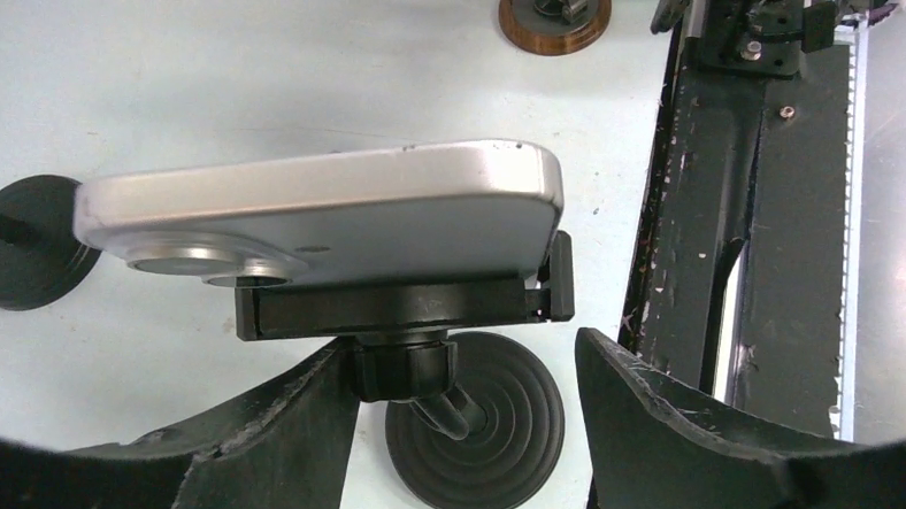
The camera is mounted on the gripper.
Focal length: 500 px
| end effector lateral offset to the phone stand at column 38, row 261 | 13.1 in left. |
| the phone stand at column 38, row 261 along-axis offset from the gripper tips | 6.6 in. |
